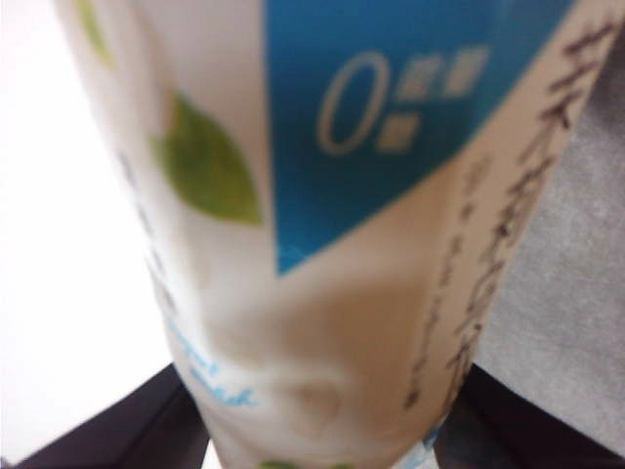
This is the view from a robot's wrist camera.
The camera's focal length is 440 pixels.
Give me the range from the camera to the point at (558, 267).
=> About 26.1 cm.
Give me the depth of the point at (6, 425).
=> About 69.3 cm.
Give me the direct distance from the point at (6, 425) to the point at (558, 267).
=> About 81.5 cm.
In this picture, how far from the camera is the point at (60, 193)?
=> About 50.6 cm.
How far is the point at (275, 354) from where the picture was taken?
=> About 6.1 cm.
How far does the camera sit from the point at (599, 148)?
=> About 21.7 cm.
